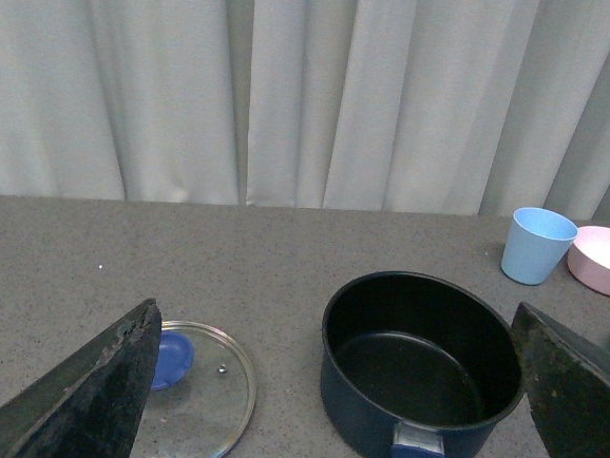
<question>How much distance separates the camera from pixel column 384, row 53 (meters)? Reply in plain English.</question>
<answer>The depth of pixel column 384, row 53 is 0.557 m.</answer>
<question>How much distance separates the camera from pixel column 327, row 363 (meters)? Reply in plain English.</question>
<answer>The depth of pixel column 327, row 363 is 0.343 m.</answer>
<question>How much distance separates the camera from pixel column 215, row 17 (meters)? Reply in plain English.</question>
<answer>The depth of pixel column 215, row 17 is 0.533 m.</answer>
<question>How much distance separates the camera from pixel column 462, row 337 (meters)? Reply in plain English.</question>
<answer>The depth of pixel column 462, row 337 is 0.422 m.</answer>
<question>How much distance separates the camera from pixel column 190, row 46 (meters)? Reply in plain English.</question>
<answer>The depth of pixel column 190, row 46 is 0.548 m.</answer>
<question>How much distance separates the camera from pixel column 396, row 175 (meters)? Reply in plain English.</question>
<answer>The depth of pixel column 396, row 175 is 0.684 m.</answer>
